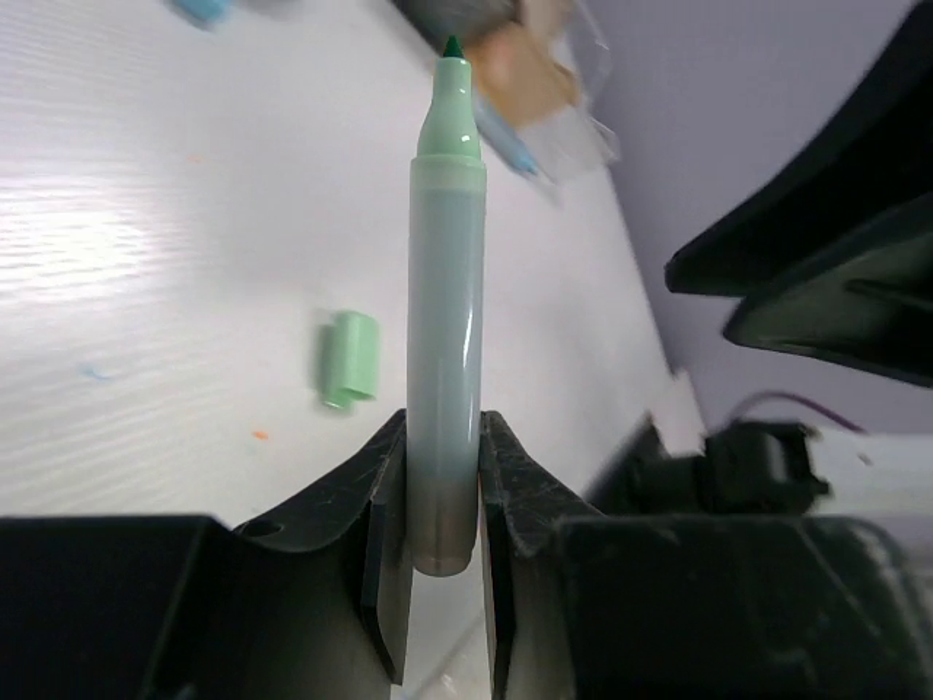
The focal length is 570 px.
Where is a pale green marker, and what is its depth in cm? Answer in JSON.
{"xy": [448, 171], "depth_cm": 10.0}
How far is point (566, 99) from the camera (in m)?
0.446
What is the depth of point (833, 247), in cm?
15.8
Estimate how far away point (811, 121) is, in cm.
63.7
